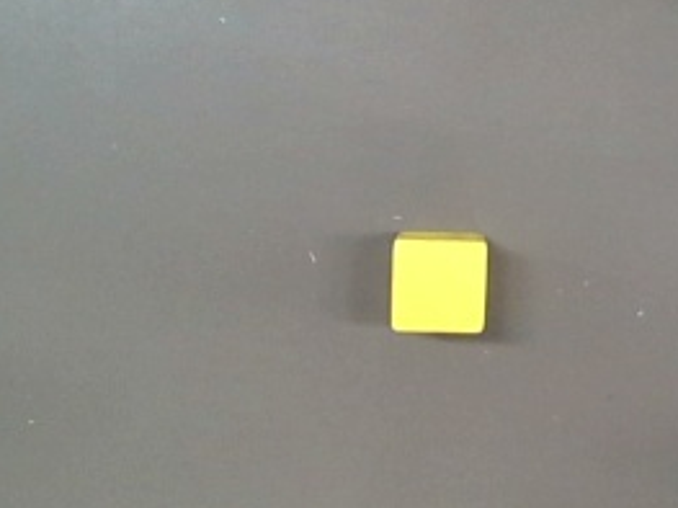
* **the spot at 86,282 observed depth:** 0.609 m
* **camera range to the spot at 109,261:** 0.606 m
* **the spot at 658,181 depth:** 0.553 m
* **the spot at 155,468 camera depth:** 0.616 m
